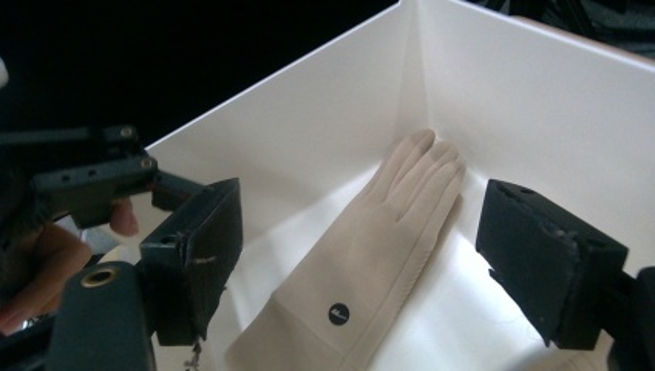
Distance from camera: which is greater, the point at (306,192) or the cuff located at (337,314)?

My answer is the point at (306,192).

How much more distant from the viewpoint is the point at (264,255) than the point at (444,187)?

by 2.2 in

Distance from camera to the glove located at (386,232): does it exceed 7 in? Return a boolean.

True

